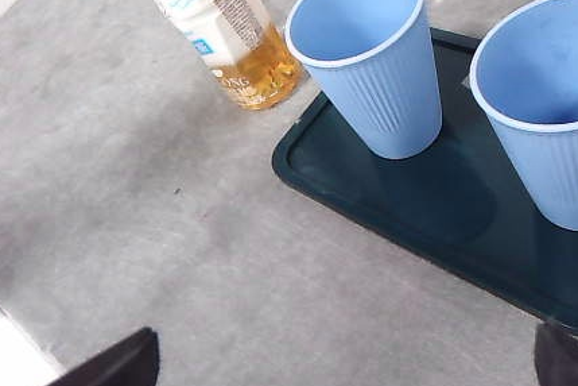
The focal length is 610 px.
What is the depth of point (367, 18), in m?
0.380
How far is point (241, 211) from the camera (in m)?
0.442
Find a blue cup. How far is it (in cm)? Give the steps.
Position in the image: (357, 33)
Endpoints: (308, 70), (432, 52)
Apparent span = √((432 − 308)² + (70 − 52)²) = 125 px
True span ≈ 7.3 cm
Depth = focal length × true span / apparent span = 610 × 7.3 / 125 = 35.6 cm
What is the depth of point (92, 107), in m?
0.585
